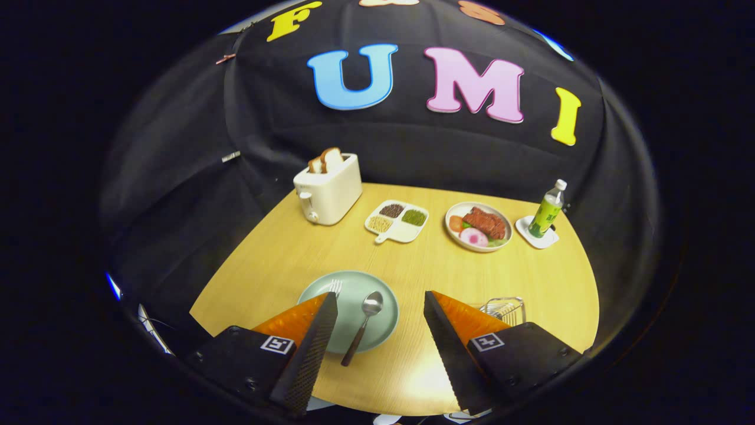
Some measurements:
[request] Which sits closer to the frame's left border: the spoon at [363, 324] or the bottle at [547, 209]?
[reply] The spoon.
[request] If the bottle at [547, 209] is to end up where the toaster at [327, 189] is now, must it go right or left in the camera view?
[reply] Left.
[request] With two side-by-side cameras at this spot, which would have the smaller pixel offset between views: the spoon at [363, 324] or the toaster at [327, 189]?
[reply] The toaster.
